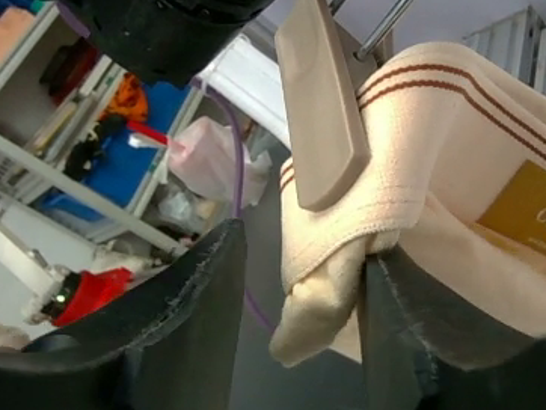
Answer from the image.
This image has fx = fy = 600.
- camera-nearest of the spot at (462,207) and the spot at (5,24): The spot at (462,207).
- camera-nearest of the spot at (159,361) and the spot at (233,309): The spot at (159,361).
- camera-nearest of the spot at (389,244) and the spot at (287,50): The spot at (389,244).
